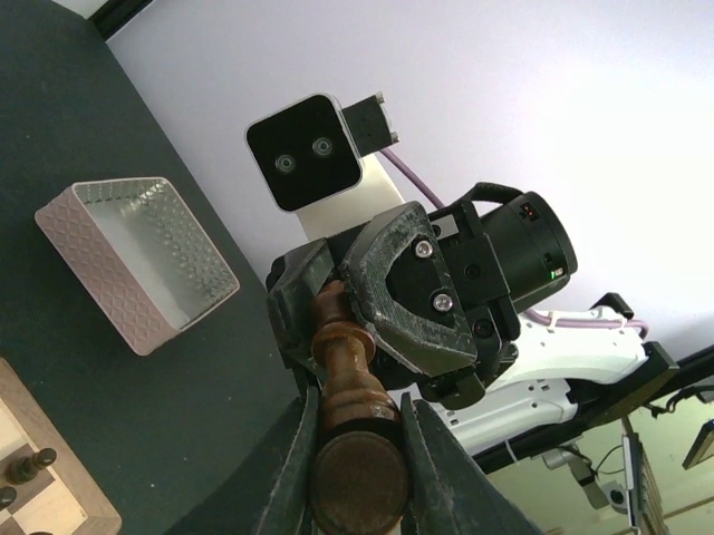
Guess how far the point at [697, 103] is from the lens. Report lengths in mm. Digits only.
668

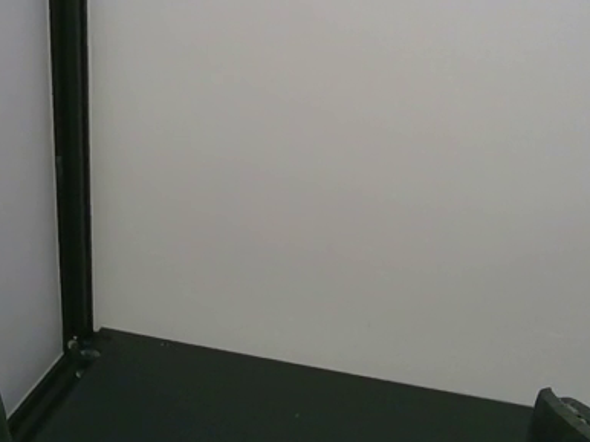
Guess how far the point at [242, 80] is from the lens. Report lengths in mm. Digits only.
622

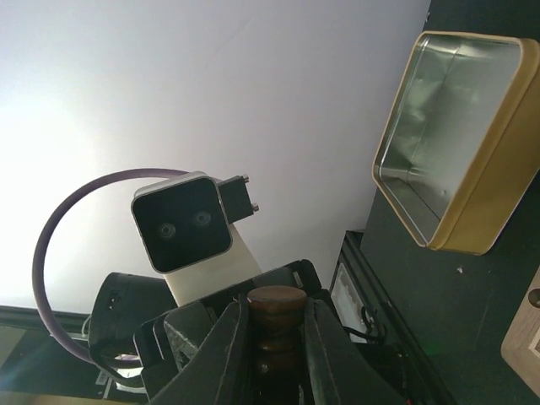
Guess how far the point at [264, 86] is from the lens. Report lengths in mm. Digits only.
569

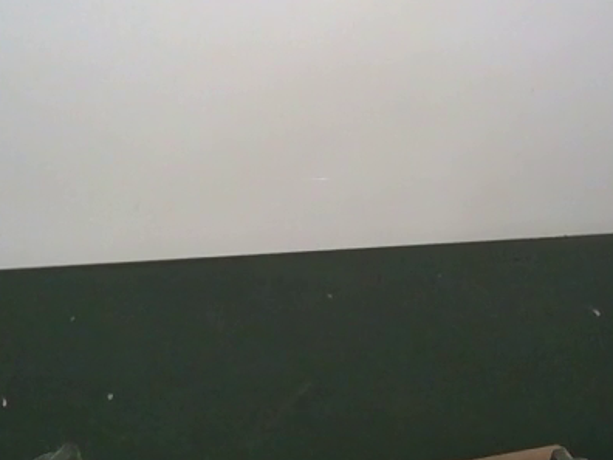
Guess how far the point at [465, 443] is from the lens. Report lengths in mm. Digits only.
496

